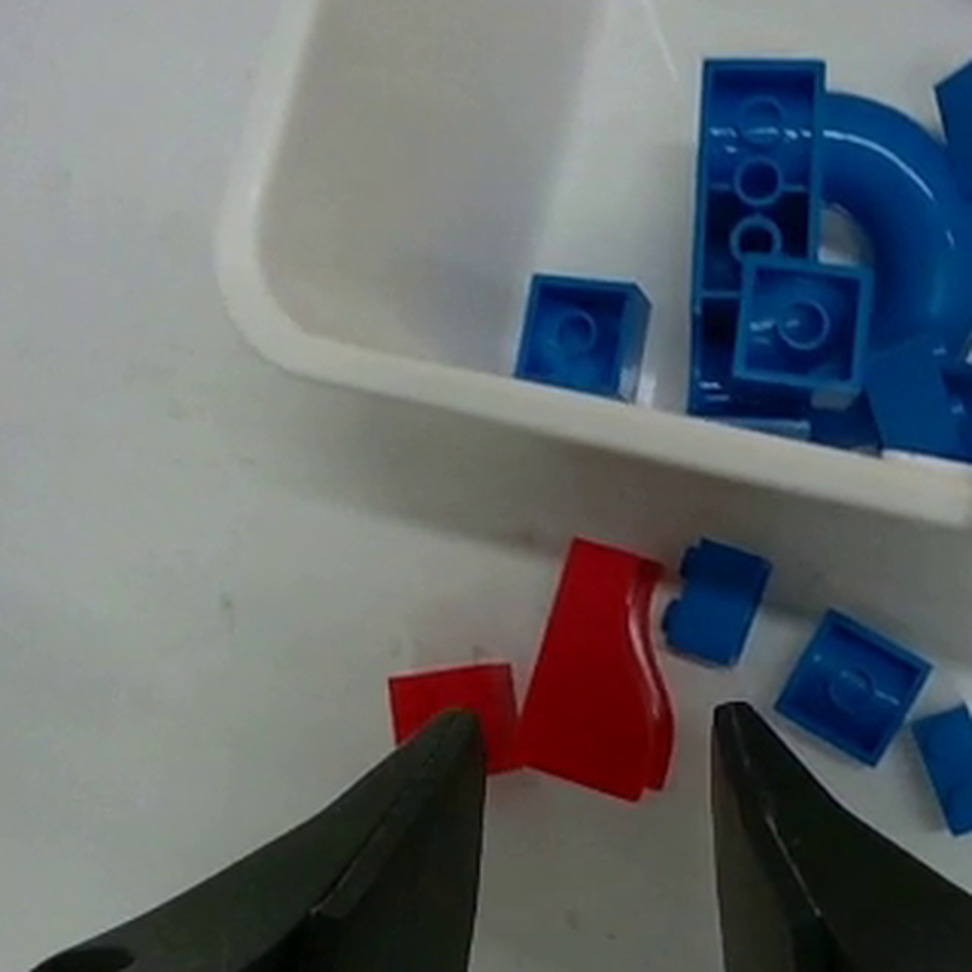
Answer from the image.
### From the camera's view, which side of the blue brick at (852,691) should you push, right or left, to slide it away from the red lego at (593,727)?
left

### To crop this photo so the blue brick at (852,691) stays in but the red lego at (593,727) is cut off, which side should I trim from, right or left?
left

